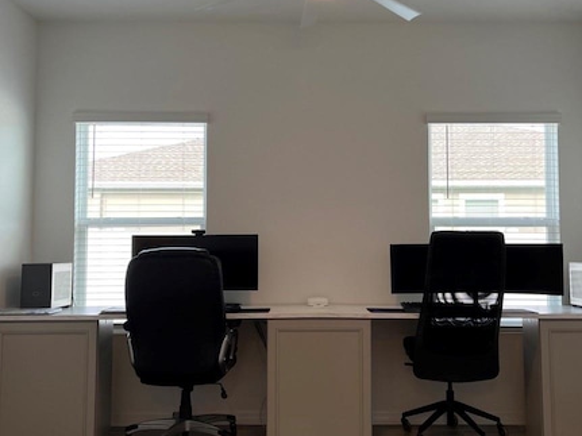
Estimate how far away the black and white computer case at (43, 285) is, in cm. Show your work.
Opposite edges: (20, 285), (72, 285)
Physical size ~ 32.3 cm
Apparent size = 72 - 20 = 52 px
Focal length ~ 630 px
Depth = focal length * physical size / apparent size = 630 * 32.3 / 52 = 391.3 cm
